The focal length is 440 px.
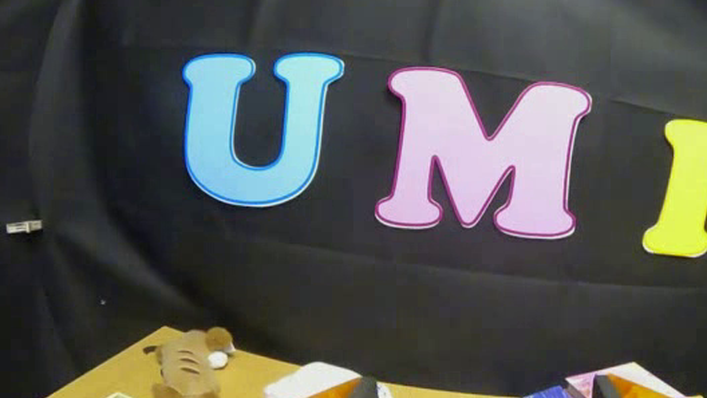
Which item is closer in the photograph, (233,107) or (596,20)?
(596,20)

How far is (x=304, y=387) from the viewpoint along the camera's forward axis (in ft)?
1.863

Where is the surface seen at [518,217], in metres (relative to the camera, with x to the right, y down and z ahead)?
(0.284, 0.038, 0.721)

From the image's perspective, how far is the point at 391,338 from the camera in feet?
2.657

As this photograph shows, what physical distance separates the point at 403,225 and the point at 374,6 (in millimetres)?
458

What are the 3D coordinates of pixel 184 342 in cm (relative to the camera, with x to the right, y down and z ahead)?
(-34.4, 29.9, 76.1)

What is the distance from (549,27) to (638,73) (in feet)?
0.619

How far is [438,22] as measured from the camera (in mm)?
706

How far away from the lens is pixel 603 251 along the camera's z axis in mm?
697

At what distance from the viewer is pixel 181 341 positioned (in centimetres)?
76.6

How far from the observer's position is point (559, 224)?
0.708 meters

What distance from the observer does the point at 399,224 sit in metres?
0.771

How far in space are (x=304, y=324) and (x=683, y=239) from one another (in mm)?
775

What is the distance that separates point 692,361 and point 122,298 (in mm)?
1366

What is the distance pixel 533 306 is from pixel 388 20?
2.148ft

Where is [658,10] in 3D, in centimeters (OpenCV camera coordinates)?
(53.3, -42.3, 60.4)

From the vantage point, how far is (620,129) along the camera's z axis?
0.657 m

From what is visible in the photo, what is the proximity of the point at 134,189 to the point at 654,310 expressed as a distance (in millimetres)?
1146

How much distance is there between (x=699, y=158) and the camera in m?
0.626

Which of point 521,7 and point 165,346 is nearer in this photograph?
point 521,7
